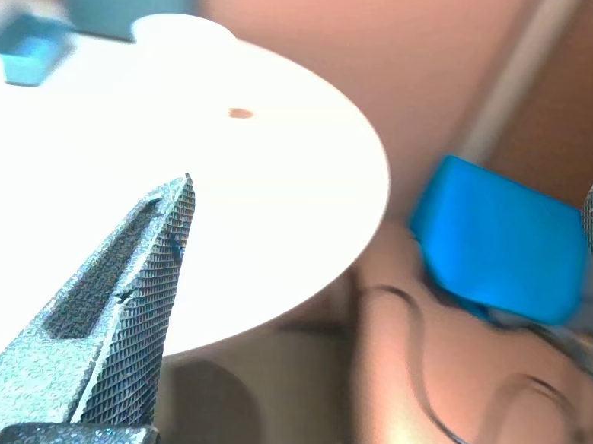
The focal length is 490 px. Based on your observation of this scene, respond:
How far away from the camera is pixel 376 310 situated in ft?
2.543

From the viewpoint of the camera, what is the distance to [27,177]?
0.484 meters

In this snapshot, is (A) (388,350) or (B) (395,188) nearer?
(A) (388,350)

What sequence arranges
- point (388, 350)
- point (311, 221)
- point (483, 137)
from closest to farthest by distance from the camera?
point (311, 221)
point (388, 350)
point (483, 137)

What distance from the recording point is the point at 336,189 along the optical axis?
52.5cm

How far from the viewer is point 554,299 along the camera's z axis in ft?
2.540

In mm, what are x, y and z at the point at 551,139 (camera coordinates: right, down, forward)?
(455, -148, 820)

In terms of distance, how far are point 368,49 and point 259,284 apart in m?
0.540

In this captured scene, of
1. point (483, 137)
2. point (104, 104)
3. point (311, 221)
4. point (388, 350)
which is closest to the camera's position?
point (311, 221)

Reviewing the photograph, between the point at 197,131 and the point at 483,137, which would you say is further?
the point at 483,137

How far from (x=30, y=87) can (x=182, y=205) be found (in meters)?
0.559

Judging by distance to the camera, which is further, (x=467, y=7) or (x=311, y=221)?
(x=467, y=7)

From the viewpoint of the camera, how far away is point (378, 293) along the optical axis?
797 mm

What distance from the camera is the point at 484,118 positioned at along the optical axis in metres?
0.859

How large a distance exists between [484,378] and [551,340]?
149 mm

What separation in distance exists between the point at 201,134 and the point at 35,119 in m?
0.169

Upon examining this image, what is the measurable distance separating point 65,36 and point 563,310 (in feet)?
2.732

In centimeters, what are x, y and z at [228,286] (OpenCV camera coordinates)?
(-5.3, 5.2, 40.8)

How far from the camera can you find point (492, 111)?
84.6 centimetres

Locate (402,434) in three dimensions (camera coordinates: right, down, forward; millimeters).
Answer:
(142, 284, 646)

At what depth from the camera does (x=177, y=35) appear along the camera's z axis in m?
0.565

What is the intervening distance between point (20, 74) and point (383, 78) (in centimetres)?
53.3

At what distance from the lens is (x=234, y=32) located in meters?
0.801
